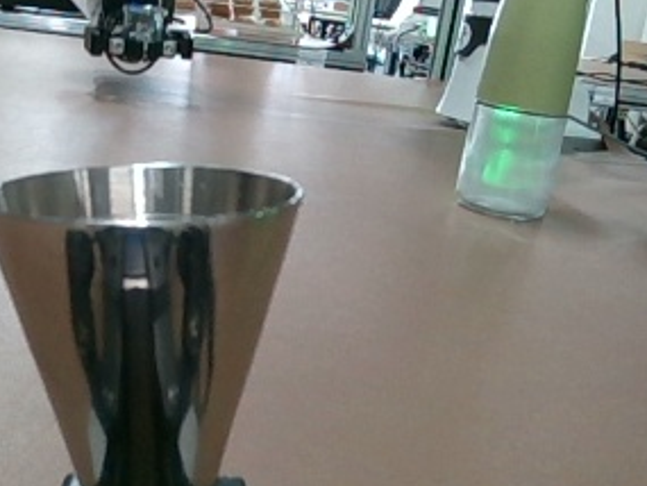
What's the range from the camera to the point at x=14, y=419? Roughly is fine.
284 mm.
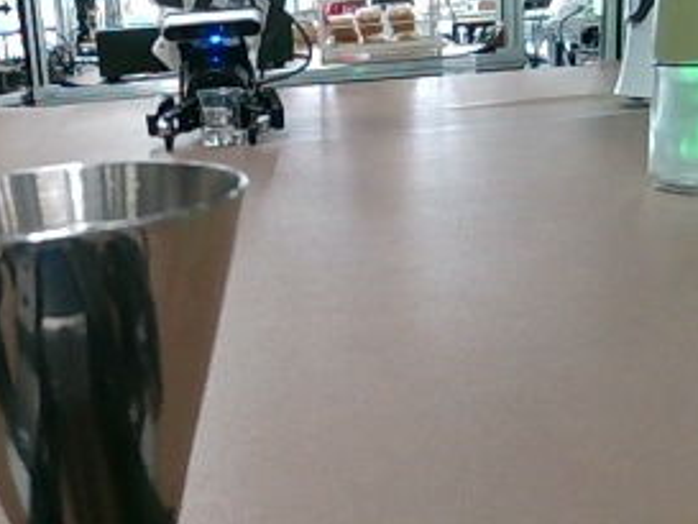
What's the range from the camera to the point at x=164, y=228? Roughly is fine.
108 mm.
